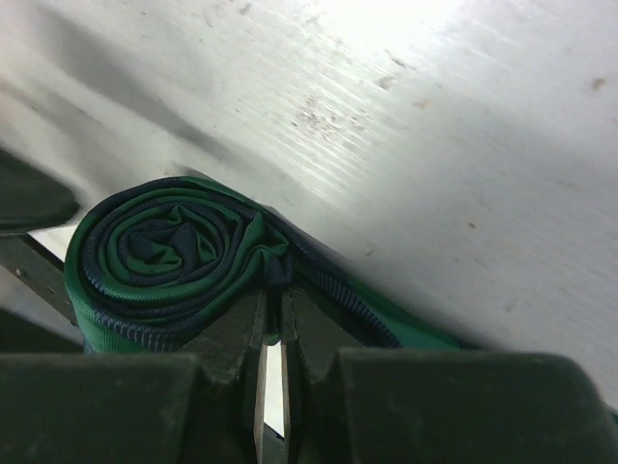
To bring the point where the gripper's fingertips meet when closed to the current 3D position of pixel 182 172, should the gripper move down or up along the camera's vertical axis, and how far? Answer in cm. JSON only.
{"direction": "up", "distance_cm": 4.0}

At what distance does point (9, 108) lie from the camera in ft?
0.633

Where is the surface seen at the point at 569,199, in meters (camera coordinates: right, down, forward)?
(0.051, -0.006, 0.085)

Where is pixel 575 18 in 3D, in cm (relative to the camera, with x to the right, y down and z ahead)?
(4.1, -3.3, 6.6)

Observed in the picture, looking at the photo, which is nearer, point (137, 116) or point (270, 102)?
point (270, 102)

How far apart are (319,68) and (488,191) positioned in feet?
0.151

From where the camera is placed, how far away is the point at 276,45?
3.79 inches

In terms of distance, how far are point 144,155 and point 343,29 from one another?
0.326 ft

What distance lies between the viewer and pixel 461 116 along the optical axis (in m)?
0.085

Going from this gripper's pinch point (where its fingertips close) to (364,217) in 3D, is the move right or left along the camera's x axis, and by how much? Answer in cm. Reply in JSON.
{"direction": "right", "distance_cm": 2.8}

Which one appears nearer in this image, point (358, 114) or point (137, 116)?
point (358, 114)

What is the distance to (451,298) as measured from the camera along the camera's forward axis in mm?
119

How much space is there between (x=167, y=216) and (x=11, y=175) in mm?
45

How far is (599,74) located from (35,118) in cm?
21.0

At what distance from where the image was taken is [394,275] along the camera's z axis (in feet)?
0.412

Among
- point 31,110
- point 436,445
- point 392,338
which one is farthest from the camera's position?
point 31,110

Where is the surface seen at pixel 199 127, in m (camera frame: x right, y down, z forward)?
(-0.034, -0.033, 0.129)

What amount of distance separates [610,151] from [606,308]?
0.039 metres

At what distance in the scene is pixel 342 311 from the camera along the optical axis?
0.440 ft

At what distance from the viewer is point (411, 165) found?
0.323 feet

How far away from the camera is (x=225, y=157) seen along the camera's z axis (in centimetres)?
13.1

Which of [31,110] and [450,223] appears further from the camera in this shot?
[31,110]

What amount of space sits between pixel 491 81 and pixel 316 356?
0.059 meters

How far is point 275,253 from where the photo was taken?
12.9 cm

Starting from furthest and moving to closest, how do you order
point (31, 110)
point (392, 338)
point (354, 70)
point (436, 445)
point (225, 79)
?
point (31, 110)
point (392, 338)
point (225, 79)
point (354, 70)
point (436, 445)

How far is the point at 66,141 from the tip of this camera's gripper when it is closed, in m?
0.120

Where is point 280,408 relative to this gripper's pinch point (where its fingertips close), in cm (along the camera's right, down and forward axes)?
(-0.5, 9.0, 10.8)
